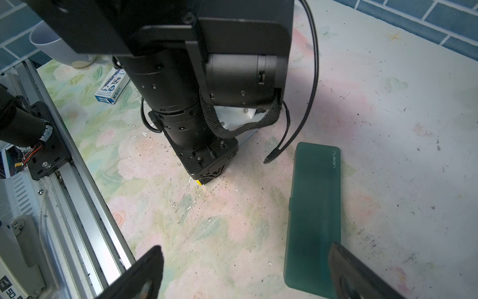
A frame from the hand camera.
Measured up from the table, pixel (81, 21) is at 0.24 m.
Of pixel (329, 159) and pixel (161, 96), pixel (161, 96) is higher.
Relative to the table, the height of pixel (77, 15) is 0.24 m.
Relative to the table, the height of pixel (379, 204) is 0.00 m.
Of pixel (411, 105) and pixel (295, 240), pixel (295, 240) is higher.
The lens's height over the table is 0.29 m.
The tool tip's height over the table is 0.18 m.
